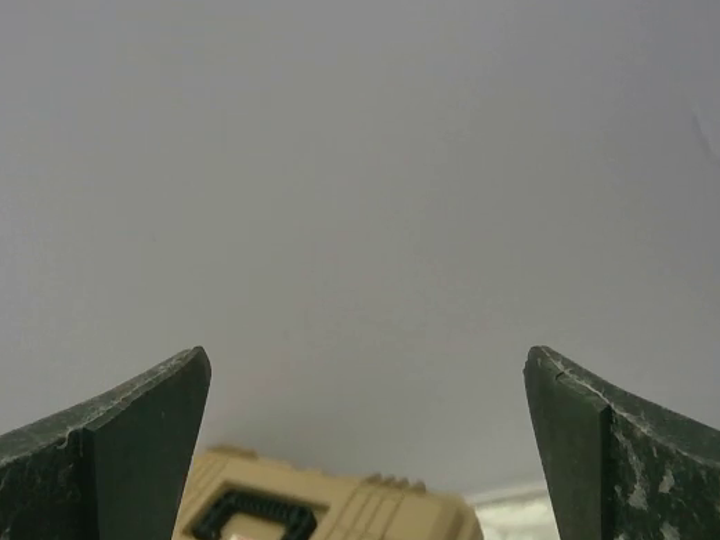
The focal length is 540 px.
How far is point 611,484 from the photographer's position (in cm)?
9.0

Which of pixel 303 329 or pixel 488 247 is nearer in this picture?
pixel 488 247

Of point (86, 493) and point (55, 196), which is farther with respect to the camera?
point (55, 196)

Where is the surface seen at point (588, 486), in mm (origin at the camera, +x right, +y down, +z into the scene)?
(44, 42, 100)

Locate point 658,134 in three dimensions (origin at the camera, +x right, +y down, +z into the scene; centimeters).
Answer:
(30.4, -13.8, 53.9)

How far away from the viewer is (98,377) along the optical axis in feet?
2.442

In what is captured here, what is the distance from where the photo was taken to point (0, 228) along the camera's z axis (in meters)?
0.663

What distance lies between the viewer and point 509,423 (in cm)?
70.9

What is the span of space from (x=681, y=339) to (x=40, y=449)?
27.79 inches

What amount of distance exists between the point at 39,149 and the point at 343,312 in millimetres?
385

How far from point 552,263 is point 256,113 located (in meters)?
0.362

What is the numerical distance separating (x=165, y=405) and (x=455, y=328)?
1.831ft

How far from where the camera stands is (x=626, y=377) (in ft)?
2.091

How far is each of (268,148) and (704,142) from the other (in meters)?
0.451

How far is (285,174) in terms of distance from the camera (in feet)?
1.957

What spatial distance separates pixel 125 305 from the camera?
691 millimetres

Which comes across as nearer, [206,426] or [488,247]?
[488,247]

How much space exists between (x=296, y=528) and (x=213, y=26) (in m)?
0.507

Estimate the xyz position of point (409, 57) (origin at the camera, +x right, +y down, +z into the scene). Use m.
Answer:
(0.049, -0.208, 0.535)

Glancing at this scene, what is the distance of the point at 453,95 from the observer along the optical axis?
21.46 inches

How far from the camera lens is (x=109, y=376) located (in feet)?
2.323

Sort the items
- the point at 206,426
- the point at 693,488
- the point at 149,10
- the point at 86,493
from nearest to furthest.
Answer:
the point at 693,488 < the point at 86,493 < the point at 149,10 < the point at 206,426

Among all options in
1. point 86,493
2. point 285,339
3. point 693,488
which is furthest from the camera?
point 285,339
